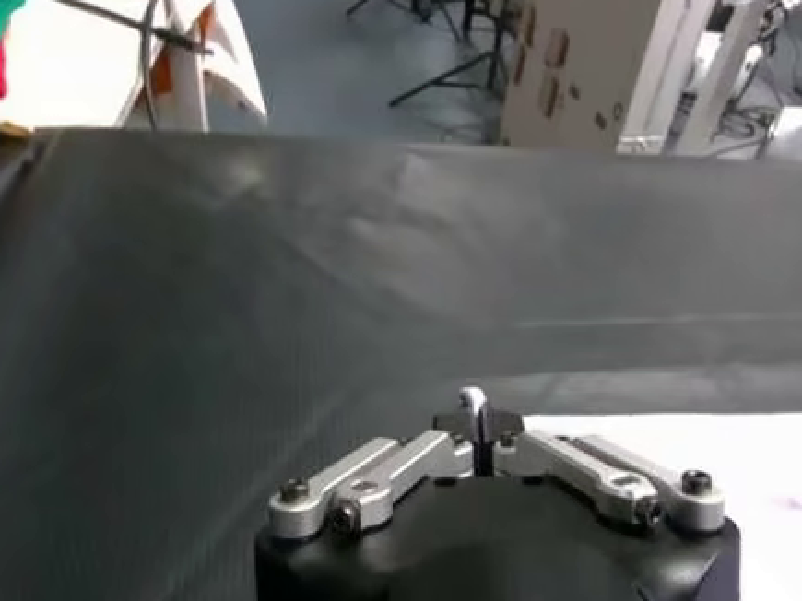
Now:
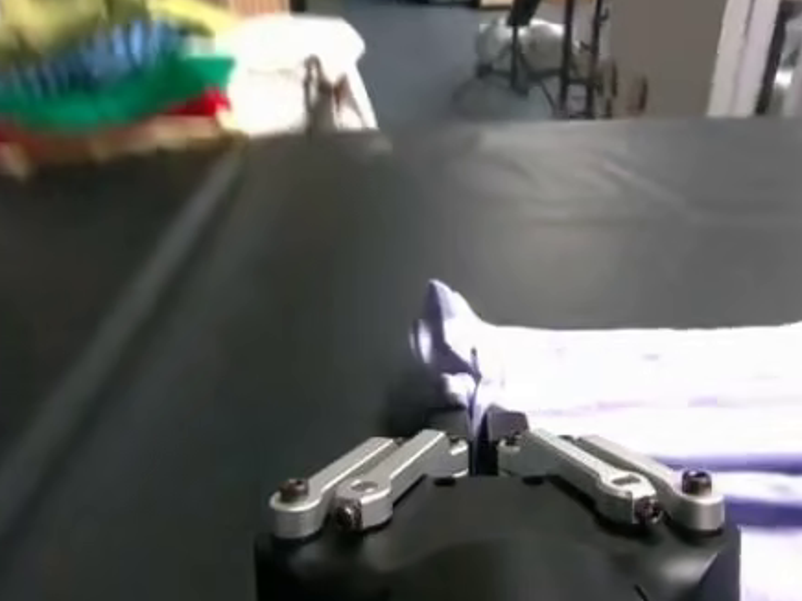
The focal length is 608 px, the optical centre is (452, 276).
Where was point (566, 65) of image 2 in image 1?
out of view
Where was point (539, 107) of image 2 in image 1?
[441, 35]
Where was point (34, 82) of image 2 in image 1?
out of view
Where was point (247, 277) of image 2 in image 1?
out of view
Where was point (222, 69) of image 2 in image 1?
out of view
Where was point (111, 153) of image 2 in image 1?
out of view
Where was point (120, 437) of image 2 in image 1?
out of view
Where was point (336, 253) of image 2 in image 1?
[159, 455]
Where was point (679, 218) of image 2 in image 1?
[701, 366]
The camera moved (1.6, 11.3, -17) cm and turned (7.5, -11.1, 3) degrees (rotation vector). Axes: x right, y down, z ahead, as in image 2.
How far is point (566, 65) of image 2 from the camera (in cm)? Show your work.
In image 1: out of view, so can't triangulate
Depth ≈ 331.0 cm
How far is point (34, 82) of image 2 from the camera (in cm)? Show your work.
In image 1: out of view, so can't triangulate
Depth ≈ 55.5 cm
